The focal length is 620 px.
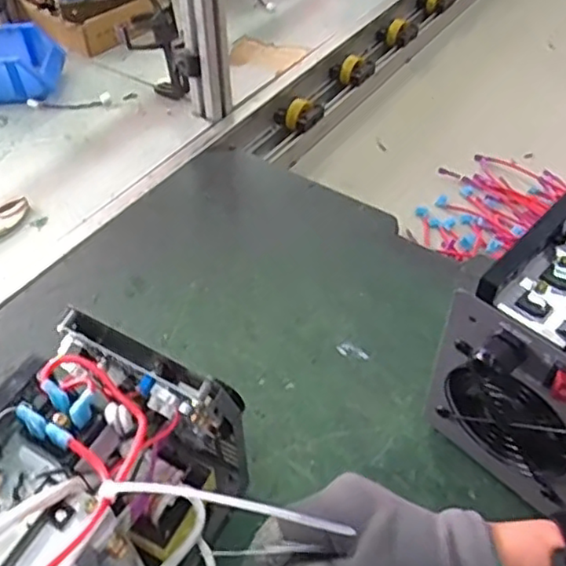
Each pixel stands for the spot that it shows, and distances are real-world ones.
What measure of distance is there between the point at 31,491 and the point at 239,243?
0.353m

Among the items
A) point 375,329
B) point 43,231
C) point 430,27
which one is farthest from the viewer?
point 430,27

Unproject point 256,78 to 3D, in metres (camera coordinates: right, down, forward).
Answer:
(-0.039, -0.294, 0.868)

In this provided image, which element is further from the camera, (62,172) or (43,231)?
(62,172)

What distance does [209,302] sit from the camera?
0.601 metres

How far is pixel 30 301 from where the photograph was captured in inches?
23.48

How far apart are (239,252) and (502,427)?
308 mm

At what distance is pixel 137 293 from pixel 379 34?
0.682 m

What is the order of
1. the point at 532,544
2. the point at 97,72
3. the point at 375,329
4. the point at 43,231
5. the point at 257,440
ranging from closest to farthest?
the point at 532,544
the point at 257,440
the point at 375,329
the point at 43,231
the point at 97,72

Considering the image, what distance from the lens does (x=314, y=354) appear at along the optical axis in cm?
56.3

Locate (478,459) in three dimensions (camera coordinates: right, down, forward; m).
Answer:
(0.143, 0.128, 0.483)

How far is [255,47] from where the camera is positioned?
0.925 metres

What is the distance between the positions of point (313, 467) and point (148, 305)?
21.9 cm

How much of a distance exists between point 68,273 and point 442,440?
381 millimetres

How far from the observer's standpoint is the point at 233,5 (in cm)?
101.1

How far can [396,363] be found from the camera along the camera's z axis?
555 millimetres

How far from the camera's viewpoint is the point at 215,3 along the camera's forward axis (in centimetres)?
69.0

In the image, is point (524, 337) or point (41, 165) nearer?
point (524, 337)

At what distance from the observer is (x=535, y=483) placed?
443 mm

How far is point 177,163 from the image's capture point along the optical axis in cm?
74.4

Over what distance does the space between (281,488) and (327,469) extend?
0.038m

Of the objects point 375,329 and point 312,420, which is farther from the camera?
point 375,329

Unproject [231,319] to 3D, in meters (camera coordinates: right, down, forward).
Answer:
(-0.048, 0.033, 0.589)
